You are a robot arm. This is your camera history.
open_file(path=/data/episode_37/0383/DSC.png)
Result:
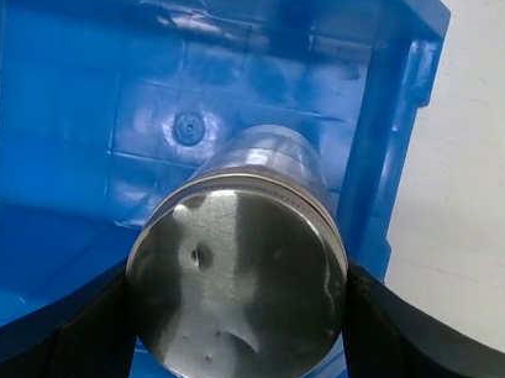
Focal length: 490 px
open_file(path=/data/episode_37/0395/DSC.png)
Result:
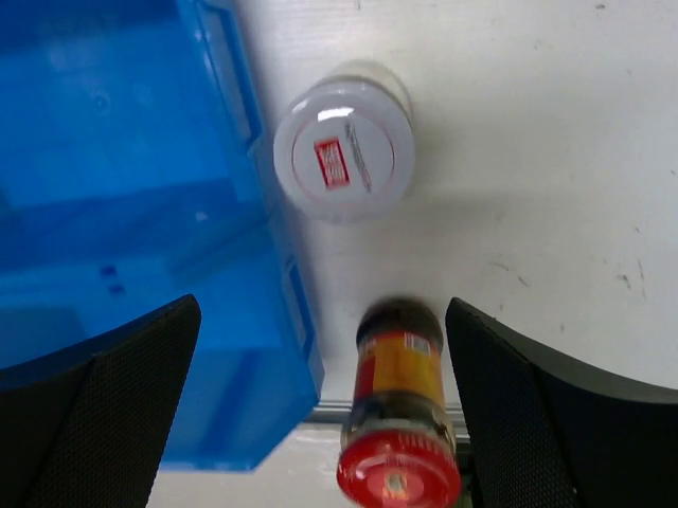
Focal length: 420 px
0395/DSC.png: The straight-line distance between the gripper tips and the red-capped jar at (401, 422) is 10 cm.
